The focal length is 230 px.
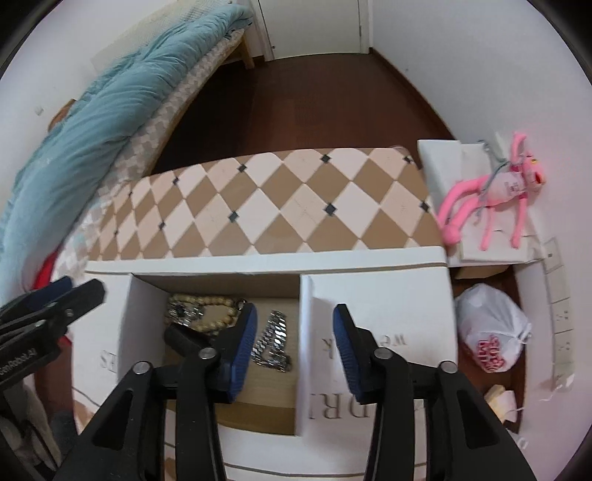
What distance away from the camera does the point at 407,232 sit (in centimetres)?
23.8

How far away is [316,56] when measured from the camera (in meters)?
1.449

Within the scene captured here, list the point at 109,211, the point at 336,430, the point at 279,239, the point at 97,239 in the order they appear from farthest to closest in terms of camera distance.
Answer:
the point at 109,211 → the point at 97,239 → the point at 279,239 → the point at 336,430

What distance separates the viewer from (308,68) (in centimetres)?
133.2

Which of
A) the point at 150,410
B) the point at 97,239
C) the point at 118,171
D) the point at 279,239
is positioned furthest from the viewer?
the point at 118,171

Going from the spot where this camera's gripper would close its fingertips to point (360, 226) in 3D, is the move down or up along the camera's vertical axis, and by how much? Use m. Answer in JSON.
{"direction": "up", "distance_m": 0.064}

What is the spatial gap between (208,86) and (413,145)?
167.2 cm

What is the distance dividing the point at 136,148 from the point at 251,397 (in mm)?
591

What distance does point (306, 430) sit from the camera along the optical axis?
0.563ft

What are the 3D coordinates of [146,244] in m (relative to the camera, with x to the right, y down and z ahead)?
(-0.221, -0.011, 0.290)

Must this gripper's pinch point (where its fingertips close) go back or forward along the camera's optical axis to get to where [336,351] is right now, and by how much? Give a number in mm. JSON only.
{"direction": "forward", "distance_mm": 72}

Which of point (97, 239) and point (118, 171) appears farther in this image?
point (118, 171)

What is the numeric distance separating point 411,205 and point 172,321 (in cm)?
31.9

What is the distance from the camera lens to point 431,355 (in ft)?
0.596

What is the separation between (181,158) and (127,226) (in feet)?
3.073

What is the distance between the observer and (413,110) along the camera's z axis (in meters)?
0.985

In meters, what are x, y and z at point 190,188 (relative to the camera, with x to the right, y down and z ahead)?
(-0.159, -0.096, 0.316)

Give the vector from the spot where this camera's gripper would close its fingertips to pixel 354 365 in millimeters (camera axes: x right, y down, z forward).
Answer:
(21, 6, -54)

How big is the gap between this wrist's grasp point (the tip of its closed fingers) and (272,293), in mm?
86

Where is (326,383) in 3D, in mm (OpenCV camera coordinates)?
(31, 126, 190)

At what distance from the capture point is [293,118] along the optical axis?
1.048m

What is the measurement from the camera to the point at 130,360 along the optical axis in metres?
0.165

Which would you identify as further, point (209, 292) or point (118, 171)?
point (118, 171)

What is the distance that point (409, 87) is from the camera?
1.021m

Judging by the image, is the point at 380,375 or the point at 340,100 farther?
the point at 340,100

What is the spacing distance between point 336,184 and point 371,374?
24.6cm

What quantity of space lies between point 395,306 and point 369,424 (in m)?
0.124
